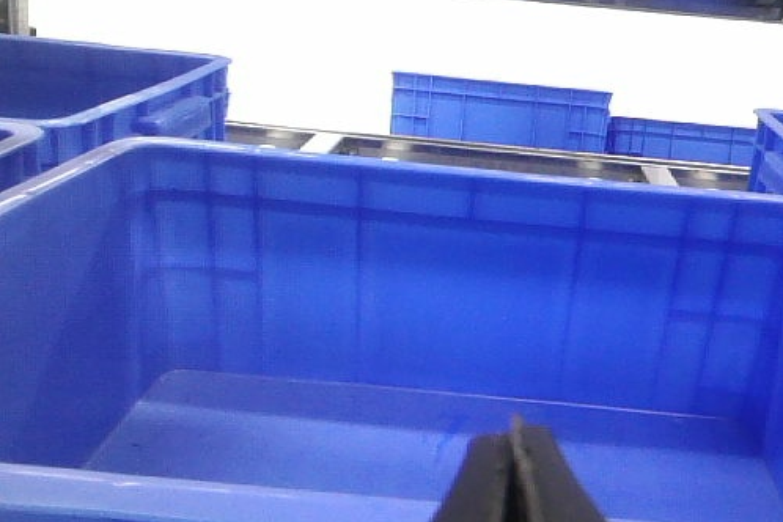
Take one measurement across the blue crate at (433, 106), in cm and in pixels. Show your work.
True size ≈ 41.7 cm
Opposite edges: (394, 102), (605, 123)
Size in pixels = √((605 - 394)² + (123 - 102)²) = 212 px
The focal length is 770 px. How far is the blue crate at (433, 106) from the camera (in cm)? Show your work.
Depth = focal length · true size / size in pixels = 770 · 41.7 / 212 = 151.5 cm
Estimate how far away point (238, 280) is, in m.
0.500
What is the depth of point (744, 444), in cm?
50.9
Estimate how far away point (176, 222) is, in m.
0.485
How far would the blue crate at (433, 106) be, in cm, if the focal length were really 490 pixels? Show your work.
Depth = focal length · true size / size in pixels = 490 · 41.7 / 212 = 96.4 cm
